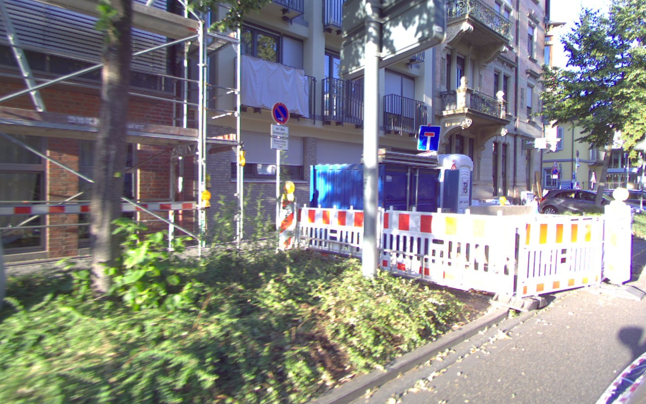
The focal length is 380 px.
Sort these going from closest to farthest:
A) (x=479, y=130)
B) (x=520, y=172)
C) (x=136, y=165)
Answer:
1. (x=136, y=165)
2. (x=479, y=130)
3. (x=520, y=172)

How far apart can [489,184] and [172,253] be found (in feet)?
55.2

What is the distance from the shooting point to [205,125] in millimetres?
8925

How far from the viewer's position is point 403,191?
718 centimetres

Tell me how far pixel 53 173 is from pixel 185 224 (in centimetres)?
278

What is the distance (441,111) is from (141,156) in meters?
12.4

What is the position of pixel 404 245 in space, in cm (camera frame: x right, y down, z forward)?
(156, 80, 730)

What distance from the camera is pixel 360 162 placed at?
712 centimetres

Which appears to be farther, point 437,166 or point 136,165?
point 136,165

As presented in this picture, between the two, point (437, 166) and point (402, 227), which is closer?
point (402, 227)

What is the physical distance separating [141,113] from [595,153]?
44.0 metres

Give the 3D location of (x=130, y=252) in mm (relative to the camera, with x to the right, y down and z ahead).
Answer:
(-4015, 1007, 8021)

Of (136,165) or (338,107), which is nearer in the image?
(136,165)

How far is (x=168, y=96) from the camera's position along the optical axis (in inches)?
344

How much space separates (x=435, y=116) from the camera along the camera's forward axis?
52.4 ft

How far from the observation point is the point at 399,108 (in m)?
14.8

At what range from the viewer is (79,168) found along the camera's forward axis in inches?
307

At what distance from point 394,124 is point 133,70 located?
1096 centimetres

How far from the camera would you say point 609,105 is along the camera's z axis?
1330 cm

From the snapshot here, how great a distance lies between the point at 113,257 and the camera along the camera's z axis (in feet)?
24.3

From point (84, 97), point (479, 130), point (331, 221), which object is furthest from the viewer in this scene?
point (479, 130)

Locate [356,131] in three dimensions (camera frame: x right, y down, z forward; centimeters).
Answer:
(113, -229, 1273)

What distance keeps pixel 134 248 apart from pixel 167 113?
119 inches
